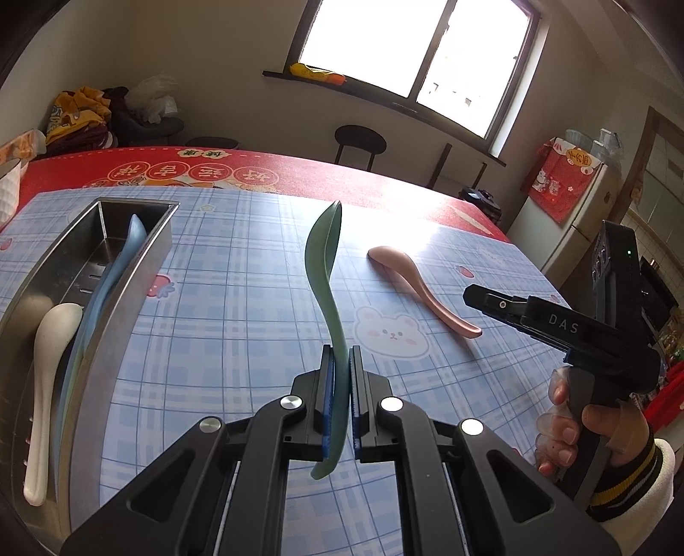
> Depth estimate for pixel 191,194, please. Tell me briefly.
That's 27.5 centimeters.
> Pixel 436,157 is how far from the camera? Tell me briefly.
Maybe 130.1 centimeters.
> Camera-to-pixel 548,317 range? Tell me briefly.
Maybe 12.0 centimeters.
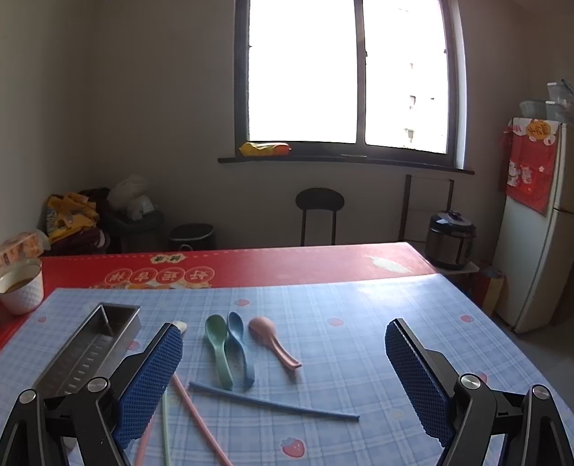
> Depth estimate for pixel 340,127, please. Tell me briefly.
That's 150.6 centimeters.
> Pixel 341,211 is how far from the camera? Tell me briefly.
Maybe 151.1 centimeters.
> Camera-to-pixel 242,424 range? Tell me briefly.
Maybe 26.9 centimeters.
